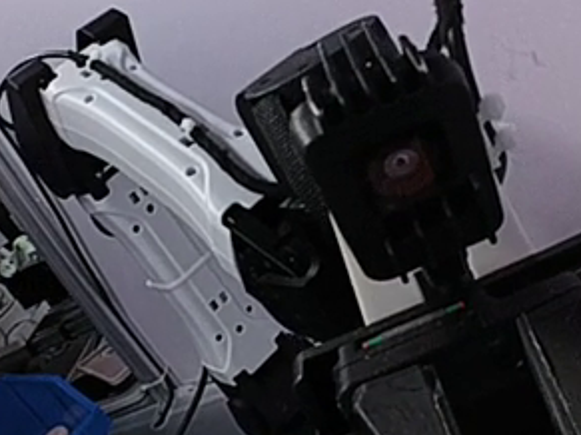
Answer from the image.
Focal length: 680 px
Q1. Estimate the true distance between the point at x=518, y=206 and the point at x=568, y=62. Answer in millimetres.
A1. 169 mm

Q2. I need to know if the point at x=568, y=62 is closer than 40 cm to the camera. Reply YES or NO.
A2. NO

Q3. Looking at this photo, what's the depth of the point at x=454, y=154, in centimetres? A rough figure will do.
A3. 13 cm

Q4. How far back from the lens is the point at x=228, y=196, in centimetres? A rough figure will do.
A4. 35 cm

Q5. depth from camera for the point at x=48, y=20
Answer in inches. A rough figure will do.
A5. 27 in

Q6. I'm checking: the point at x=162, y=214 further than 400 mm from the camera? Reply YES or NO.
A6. YES

